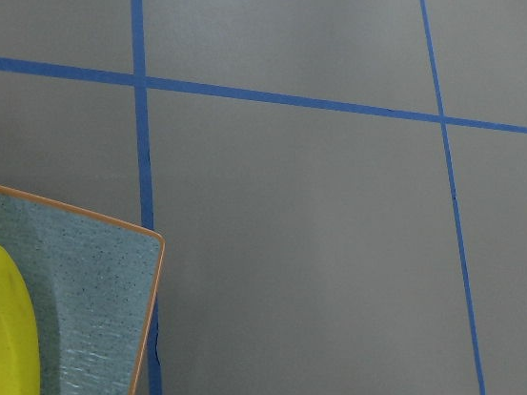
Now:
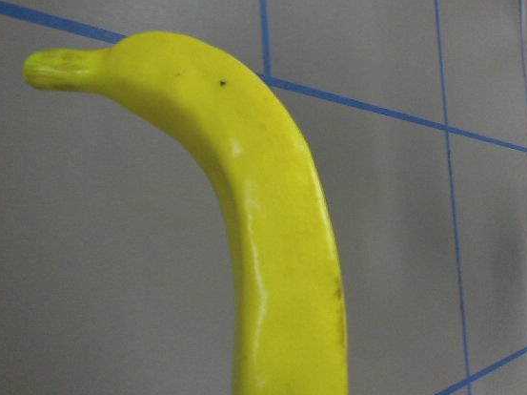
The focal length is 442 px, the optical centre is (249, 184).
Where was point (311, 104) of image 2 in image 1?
[474, 134]
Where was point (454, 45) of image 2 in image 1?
out of view
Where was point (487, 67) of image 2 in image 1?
out of view
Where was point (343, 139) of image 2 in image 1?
[501, 160]
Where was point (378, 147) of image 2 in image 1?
out of view
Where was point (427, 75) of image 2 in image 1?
out of view
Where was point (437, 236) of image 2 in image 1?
out of view
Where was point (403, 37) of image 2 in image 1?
out of view
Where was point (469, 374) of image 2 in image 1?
out of view
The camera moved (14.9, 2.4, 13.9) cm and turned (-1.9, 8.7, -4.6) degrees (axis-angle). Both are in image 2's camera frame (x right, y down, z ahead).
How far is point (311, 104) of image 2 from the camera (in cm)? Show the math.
Match in image 1: (474, 134)
Lens distortion: small
With the camera's turn undone = (474, 134) rotated by (1.9, -8.7, 4.6) degrees = (399, 137)
Parallax in x = 399 - 311 = 88 px
Pixels from centre = 399 - 249 = 150 px
Depth = (focal length · move right - pixels from centre · move ahead) / parallax = (442 · 14.9 - 150 · 13.9) / 88 = (6585.8 - 2085) / 88 = 4500.8 / 88 = 51.1 cm
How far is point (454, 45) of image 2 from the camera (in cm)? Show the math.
Match in image 1: out of view, so can't triangulate
Depth ≈ 76.3 cm
